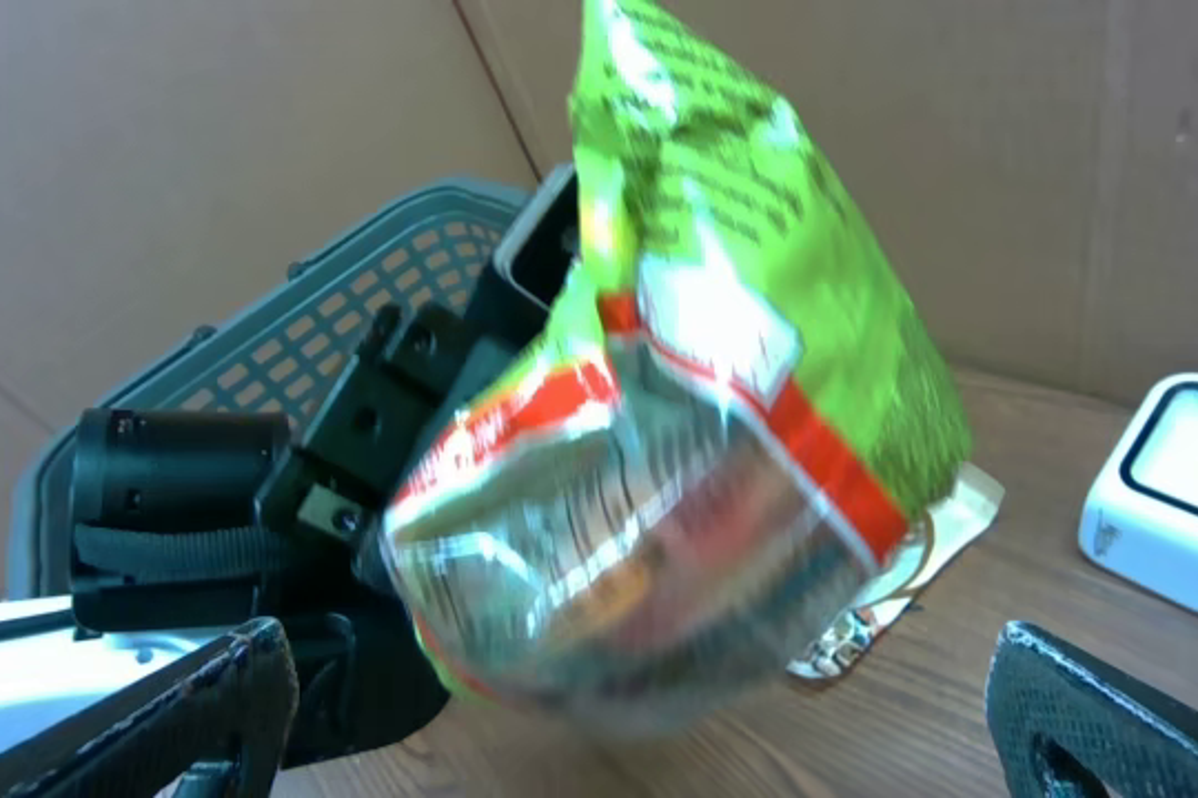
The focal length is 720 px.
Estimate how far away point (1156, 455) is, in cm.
45.0
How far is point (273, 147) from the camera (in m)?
0.83
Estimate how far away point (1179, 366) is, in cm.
51.8
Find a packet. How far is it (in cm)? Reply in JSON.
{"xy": [660, 502], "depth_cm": 9.7}
